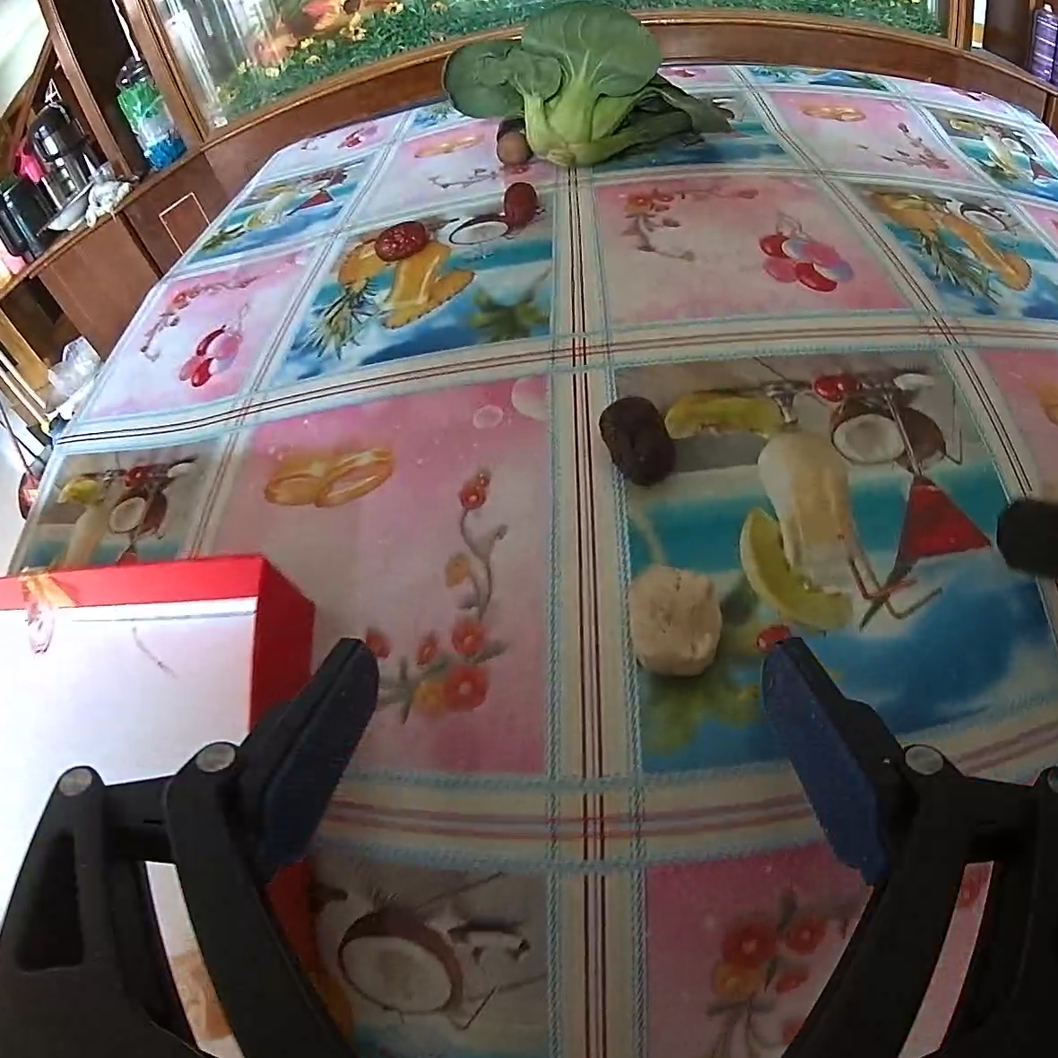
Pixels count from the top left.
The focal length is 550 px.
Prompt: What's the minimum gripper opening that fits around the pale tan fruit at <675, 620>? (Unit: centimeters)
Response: 2.1 cm

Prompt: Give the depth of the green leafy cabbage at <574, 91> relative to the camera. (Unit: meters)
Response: 0.243 m

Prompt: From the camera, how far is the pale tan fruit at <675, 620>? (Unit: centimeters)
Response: 12.1 cm

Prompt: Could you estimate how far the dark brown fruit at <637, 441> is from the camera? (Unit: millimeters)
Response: 149 mm

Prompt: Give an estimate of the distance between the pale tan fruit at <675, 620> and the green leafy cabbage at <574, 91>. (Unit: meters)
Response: 0.280 m

